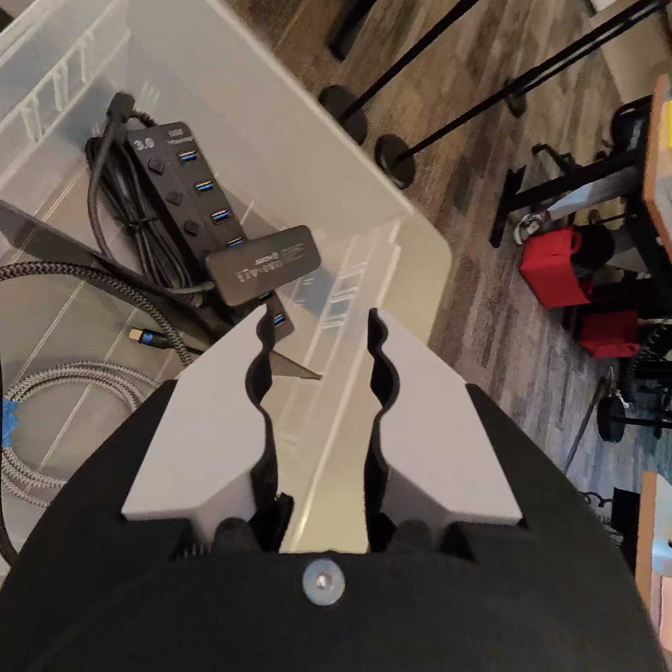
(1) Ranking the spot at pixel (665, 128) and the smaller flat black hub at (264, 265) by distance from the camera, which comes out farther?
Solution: The spot at pixel (665, 128).
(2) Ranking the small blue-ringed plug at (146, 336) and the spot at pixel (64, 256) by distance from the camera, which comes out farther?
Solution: The small blue-ringed plug at (146, 336).
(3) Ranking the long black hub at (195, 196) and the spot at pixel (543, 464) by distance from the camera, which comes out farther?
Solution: The long black hub at (195, 196).
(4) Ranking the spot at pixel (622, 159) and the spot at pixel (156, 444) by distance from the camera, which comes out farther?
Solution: The spot at pixel (622, 159).
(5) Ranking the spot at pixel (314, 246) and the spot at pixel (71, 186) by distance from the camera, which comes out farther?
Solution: The spot at pixel (314, 246).
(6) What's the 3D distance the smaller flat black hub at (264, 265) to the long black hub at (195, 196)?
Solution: 2.6 inches.
